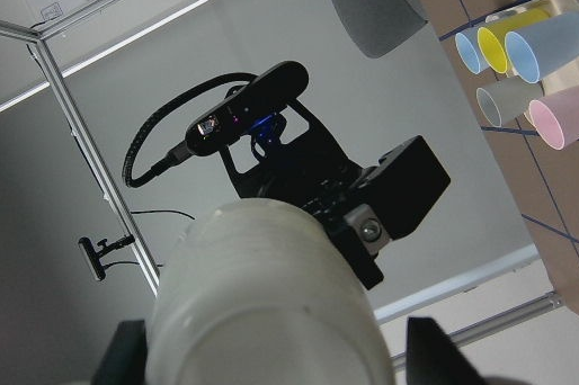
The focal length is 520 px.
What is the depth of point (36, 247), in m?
2.564
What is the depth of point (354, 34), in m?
2.043
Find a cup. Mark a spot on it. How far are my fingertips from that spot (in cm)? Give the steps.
Where the fingertips would meet: pixel (274, 343), depth ≈ 16.0 cm
Cup: pixel (540, 48), depth ≈ 65.6 cm
Forward = object depth - fingertip depth = 65.6 - 16.0 = 49.6 cm
Right of the fingertips ≈ 36.9 cm
Down from the fingertips ≈ -18.5 cm
Distance = √(forward² + right² + down²) = √(49.6² + 36.9² + (-18.5)²) = 64.5 cm
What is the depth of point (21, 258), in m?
2.580
